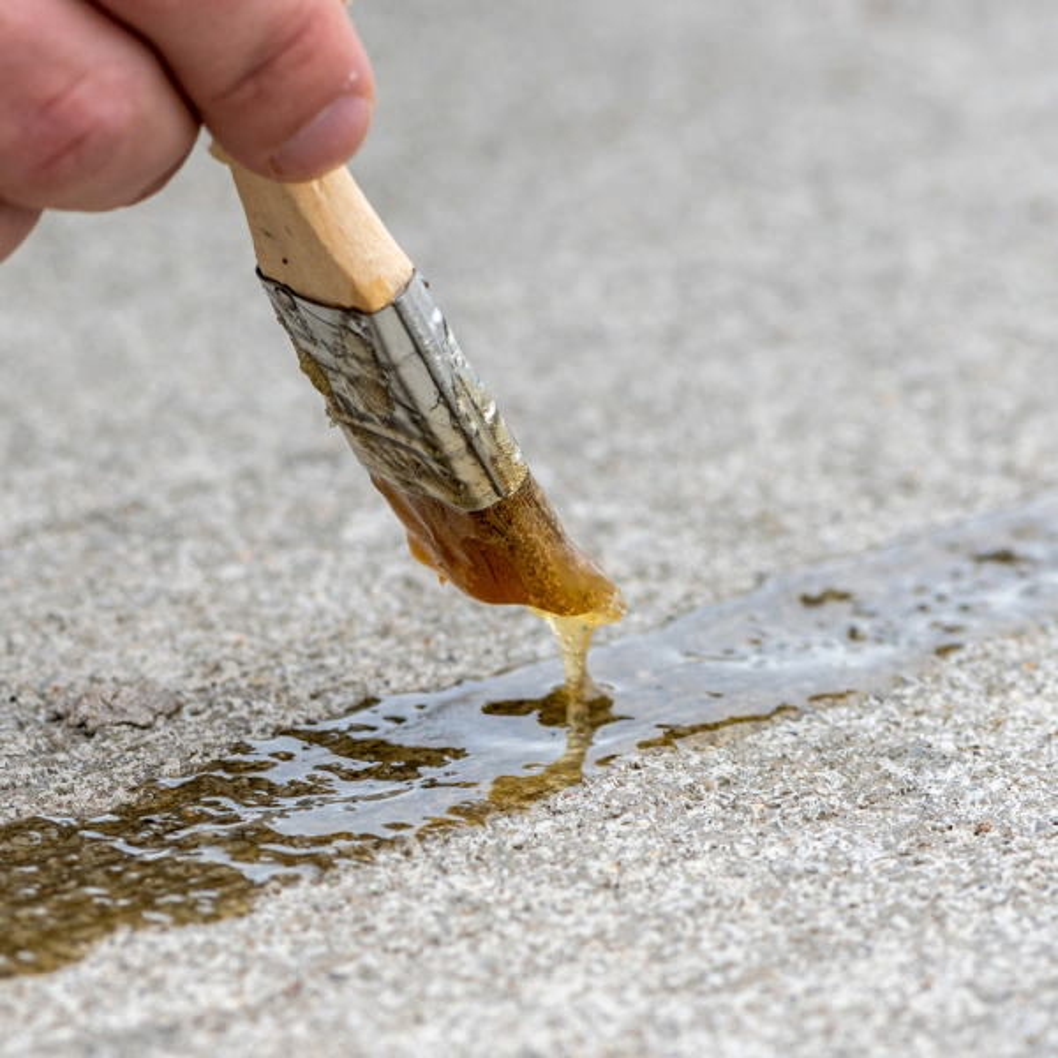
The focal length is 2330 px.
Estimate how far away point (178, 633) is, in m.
0.326
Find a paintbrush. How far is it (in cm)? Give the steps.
Position in the image: (413, 401)
Edges: (216, 150), (582, 651)
Size in pixels = sqrt((582 - 216)^2 + (651 - 150)^2) = 620 px
Real size ≈ 6.9 cm
Depth = focal length * real size / size in pixels = 2330 * 6.9 / 620 = 25.9 cm
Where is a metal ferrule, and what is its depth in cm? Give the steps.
Position in the image: (404, 395)
Edges: (263, 275), (506, 494)
Size in pixels = sqrt((506 - 263)^2 + (494 - 275)^2) = 327 px
Real size ≈ 3.6 cm
Depth = focal length * real size / size in pixels = 2330 * 3.6 / 327 = 25.7 cm
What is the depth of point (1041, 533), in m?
0.351
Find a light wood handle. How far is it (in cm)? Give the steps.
Position in the image: (323, 240)
Edges: (216, 152), (399, 291)
Size in pixels = sqrt((399 - 216)^2 + (291 - 152)^2) = 230 px
Real size ≈ 2.5 cm
Depth = focal length * real size / size in pixels = 2330 * 2.5 / 230 = 25.3 cm
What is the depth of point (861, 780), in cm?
28.4
